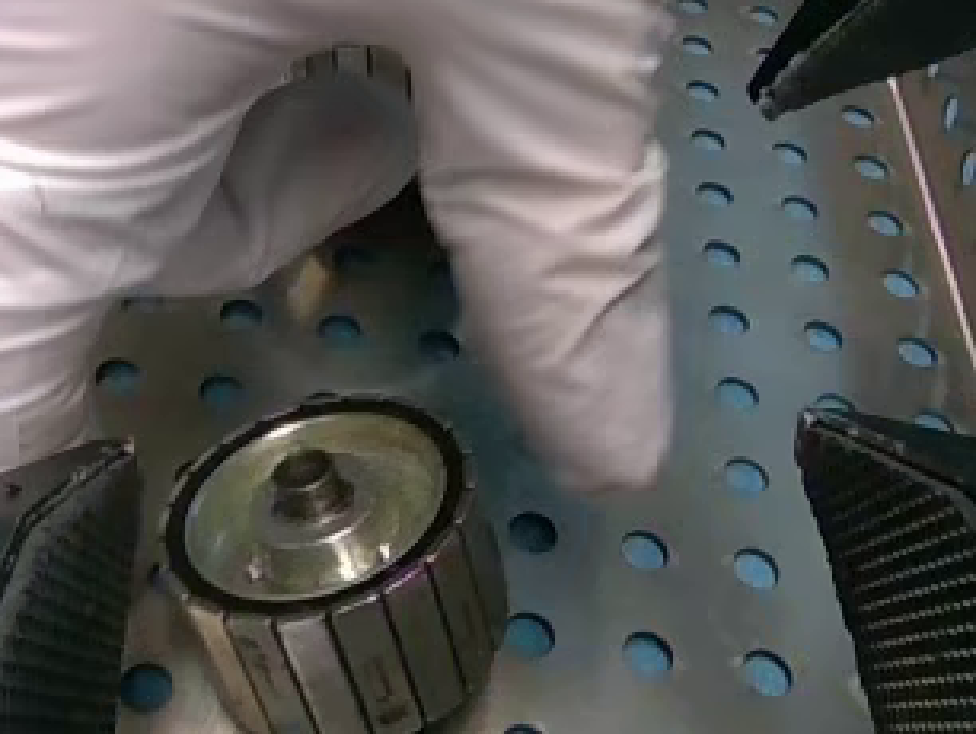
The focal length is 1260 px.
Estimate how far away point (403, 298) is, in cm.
18.8
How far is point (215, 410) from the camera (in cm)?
17.2
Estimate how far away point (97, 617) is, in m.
0.10
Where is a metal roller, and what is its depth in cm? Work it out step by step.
Position in the image: (333, 560)
Edges: (194, 633), (483, 521)
Size in pixels = √((483 − 194)² + (633 − 521)²) = 310 px
Actual size ≈ 3.2 cm
Distance from the camera = focal length × actual size ÷ size in pixels = 1260 × 3.2 ÷ 310 = 13.0 cm
